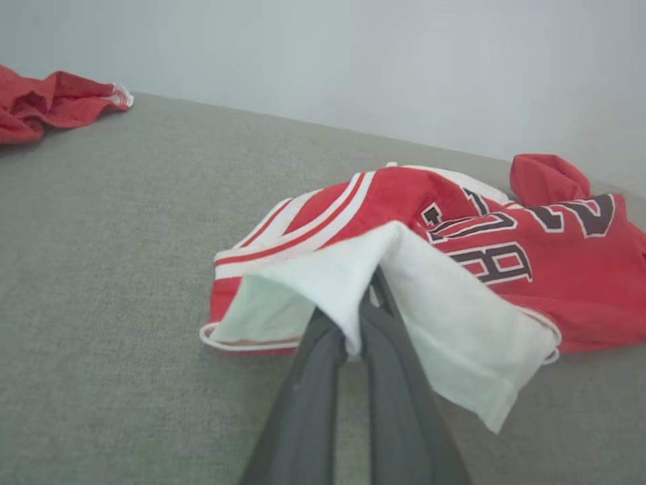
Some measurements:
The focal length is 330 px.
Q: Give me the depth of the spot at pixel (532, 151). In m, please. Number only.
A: 0.694
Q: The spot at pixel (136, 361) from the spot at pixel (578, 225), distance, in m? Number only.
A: 0.284
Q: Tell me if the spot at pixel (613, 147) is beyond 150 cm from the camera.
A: No
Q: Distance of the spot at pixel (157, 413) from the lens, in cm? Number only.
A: 14.4
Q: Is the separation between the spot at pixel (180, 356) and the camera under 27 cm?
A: Yes
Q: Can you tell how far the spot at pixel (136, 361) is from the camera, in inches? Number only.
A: 6.2
